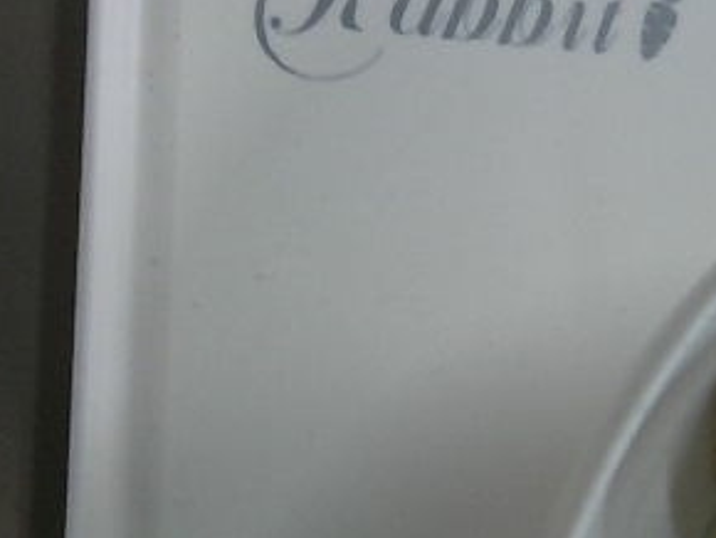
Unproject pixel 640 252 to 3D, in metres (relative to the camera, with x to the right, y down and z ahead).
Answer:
(0.056, -0.003, 0.227)

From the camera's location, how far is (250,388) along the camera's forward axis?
20.8 cm

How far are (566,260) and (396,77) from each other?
49 mm

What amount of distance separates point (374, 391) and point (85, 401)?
52 mm

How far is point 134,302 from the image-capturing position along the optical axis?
0.663 ft

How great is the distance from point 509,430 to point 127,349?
0.073 meters

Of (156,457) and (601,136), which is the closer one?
(156,457)

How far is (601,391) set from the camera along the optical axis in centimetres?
22.5

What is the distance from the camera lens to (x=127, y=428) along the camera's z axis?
0.201 metres

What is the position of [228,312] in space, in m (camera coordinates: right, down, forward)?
(-0.023, 0.008, 0.207)

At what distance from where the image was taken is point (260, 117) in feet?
0.685

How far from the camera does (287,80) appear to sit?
21.0 cm

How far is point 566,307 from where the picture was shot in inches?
8.78

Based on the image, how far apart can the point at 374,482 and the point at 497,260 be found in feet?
0.157

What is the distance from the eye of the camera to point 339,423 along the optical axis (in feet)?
0.696

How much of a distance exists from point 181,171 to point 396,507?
7.3 centimetres

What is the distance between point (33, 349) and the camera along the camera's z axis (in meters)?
0.201

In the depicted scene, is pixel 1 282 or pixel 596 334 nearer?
pixel 1 282

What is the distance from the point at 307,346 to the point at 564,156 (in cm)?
6.3

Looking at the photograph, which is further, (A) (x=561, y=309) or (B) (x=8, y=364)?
(A) (x=561, y=309)

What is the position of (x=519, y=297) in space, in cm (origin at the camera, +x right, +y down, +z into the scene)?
(3.1, 0.5, 22.1)
